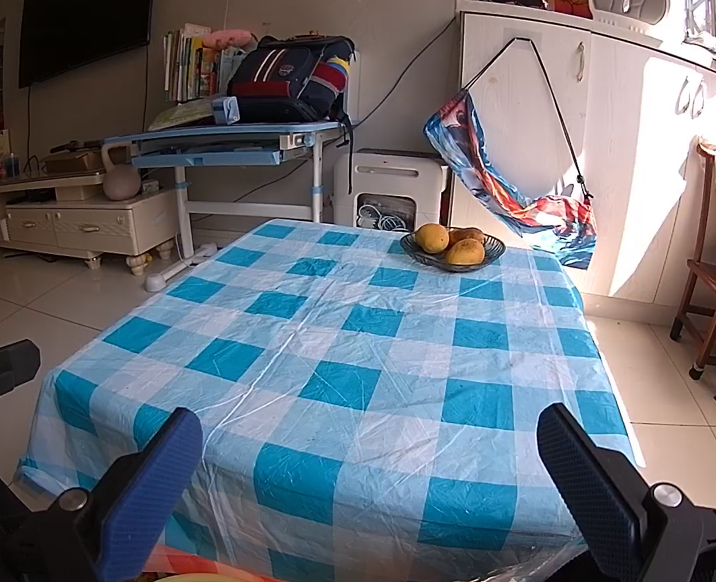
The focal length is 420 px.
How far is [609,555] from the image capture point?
61 millimetres

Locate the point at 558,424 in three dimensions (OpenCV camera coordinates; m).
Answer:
(0.052, 0.035, 0.095)

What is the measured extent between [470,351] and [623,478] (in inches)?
12.07

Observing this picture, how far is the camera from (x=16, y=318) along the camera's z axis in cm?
121.5

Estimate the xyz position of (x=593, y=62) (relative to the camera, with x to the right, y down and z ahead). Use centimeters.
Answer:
(70.6, -69.6, 96.4)

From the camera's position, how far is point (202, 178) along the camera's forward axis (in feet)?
5.545

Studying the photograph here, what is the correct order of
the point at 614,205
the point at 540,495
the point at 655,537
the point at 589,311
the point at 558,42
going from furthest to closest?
1. the point at 589,311
2. the point at 614,205
3. the point at 558,42
4. the point at 540,495
5. the point at 655,537

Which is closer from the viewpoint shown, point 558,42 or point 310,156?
point 558,42

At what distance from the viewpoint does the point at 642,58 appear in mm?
906

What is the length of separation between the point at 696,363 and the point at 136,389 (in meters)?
1.402

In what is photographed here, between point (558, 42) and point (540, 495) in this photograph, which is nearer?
point (540, 495)

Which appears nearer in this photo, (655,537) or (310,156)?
(655,537)

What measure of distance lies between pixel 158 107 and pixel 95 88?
506 millimetres

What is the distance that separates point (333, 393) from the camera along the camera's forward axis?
12.49 inches

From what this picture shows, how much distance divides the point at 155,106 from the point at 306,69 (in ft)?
3.300

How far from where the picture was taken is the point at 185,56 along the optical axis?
1306 millimetres

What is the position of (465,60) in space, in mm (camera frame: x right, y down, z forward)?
(319, -696, 1081)

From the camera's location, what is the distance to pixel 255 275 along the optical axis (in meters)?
0.520

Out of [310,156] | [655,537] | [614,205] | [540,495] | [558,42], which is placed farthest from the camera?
[310,156]

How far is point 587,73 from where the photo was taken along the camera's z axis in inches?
38.78

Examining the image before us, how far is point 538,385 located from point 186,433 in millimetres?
299

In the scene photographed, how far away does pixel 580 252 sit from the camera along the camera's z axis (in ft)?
3.830

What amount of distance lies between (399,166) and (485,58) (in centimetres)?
44.2
